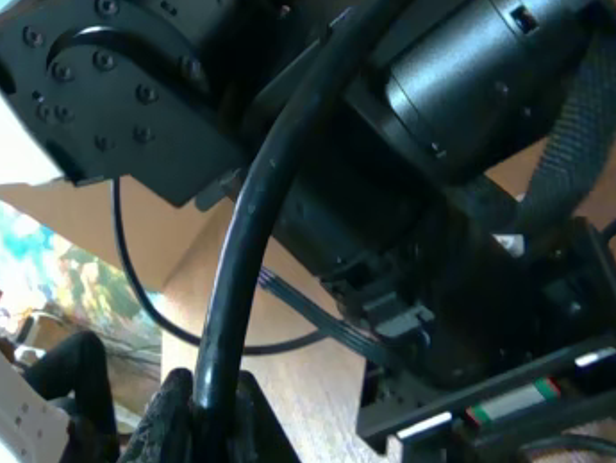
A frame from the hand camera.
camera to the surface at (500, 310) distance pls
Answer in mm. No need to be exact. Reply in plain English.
The depth is 197 mm.
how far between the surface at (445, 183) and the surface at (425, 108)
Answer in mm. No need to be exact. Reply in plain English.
Looks like 25 mm.
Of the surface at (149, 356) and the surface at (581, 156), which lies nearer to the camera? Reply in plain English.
The surface at (581, 156) is nearer.
